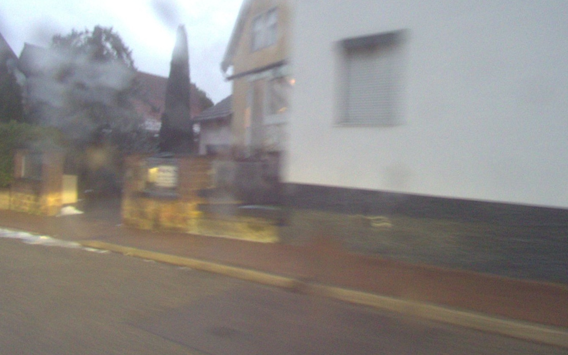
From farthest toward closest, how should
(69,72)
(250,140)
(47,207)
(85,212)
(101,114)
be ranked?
(101,114), (69,72), (250,140), (85,212), (47,207)

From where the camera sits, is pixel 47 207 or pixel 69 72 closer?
pixel 47 207

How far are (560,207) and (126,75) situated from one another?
1700 cm

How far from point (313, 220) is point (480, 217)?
95.2 inches

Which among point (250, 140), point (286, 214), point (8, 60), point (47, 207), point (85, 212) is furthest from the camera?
point (8, 60)

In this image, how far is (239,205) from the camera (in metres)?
8.85

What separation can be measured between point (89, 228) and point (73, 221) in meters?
1.49

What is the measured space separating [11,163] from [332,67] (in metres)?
10.6

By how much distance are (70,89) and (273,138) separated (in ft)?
33.9

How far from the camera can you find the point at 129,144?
1842 centimetres

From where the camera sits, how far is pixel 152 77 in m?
33.4

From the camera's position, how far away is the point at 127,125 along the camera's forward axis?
19.3 meters

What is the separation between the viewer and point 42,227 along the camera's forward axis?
981 centimetres

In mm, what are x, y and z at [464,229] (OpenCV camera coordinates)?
(2275, 628, 5631)

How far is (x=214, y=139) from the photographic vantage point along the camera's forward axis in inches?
738

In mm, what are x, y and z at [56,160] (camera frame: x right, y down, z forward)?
(-6262, -448, 11285)

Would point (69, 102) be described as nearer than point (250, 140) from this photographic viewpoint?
No

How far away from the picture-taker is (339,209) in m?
6.68

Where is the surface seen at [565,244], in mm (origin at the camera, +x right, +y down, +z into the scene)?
(3119, 707, 5040)

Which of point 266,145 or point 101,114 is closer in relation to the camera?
point 266,145

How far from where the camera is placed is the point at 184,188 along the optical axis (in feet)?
27.8

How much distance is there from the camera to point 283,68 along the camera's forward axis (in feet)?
35.4

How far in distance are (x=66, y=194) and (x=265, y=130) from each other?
6107 millimetres
